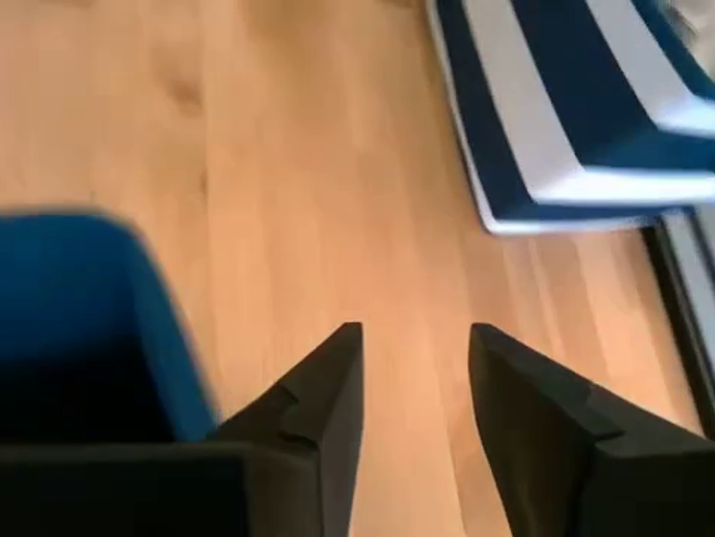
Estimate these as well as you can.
Question: Does the gap between the lens and the spot at pixel (614, 422) exceed 0.026m?
Answer: Yes

Question: Answer this for the image: the spot at pixel (134, 123) closer to the camera than the spot at pixel (443, 164)?
Answer: Yes

Question: If you measured straight from the spot at pixel (443, 164) to the spot at pixel (587, 370) with a ruler, what would you get in metres?
Answer: 0.261m

Question: Taking depth into account, what's the distance between the spot at pixel (134, 123) and the spot at pixel (82, 190) in metres?
Answer: 0.080m

Question: Say which is nearer to the lens: the spot at pixel (587, 370) or the spot at pixel (82, 190).
Answer: The spot at pixel (82, 190)

Question: distance camera the spot at pixel (434, 410)
Use metres.
Answer: 0.434m

Question: the spot at pixel (416, 409) further than 0.8m from cam
Answer: No

